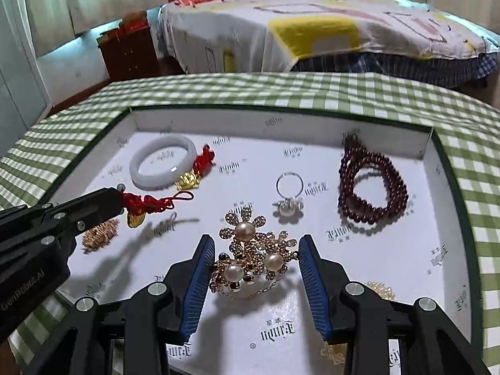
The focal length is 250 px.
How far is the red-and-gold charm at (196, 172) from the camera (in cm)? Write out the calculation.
True span ~ 4.3 cm
Edge pixels: (182, 190), (213, 151)
Span in the image = sqrt((213 - 182)**2 + (190 - 151)**2) = 50 px
Depth = focal length * true span / span in the image = 250 * 4.3 / 50 = 21.5 cm
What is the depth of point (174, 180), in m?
0.209
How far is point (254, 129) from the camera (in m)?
0.239
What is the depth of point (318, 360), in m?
0.104
